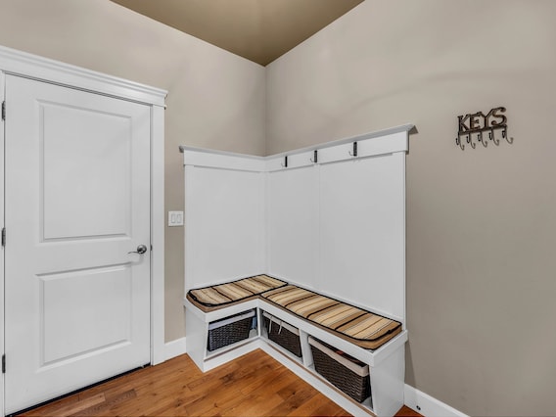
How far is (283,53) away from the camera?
8.45 ft

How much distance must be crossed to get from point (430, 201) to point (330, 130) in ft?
3.11

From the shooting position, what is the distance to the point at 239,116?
259 centimetres

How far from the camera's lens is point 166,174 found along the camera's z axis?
210cm

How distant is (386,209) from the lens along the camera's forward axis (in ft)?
5.96

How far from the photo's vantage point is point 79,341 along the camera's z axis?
171 centimetres

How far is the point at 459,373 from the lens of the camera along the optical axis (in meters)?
1.53

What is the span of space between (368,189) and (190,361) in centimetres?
190

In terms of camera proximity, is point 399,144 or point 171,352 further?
point 171,352

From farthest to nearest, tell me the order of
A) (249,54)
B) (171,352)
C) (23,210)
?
(249,54), (171,352), (23,210)

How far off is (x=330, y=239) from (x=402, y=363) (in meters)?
0.92

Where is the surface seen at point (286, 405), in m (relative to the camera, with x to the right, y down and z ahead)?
(0.05, 1.21, 1.63)

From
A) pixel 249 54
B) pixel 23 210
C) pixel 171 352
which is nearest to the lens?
pixel 23 210

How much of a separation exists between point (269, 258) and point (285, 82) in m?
1.75

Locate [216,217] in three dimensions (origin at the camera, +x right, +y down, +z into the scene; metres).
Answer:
(-0.57, 0.09, 2.41)

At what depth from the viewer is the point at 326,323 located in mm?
1689

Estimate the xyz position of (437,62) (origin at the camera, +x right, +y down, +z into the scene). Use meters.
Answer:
(0.93, -0.86, 1.61)

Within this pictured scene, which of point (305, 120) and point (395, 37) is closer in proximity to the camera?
point (395, 37)

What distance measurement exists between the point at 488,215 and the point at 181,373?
220cm

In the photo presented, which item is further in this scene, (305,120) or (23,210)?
(305,120)

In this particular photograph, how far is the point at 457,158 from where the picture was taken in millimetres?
1537

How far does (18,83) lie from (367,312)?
265 cm

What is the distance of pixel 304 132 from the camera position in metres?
2.41
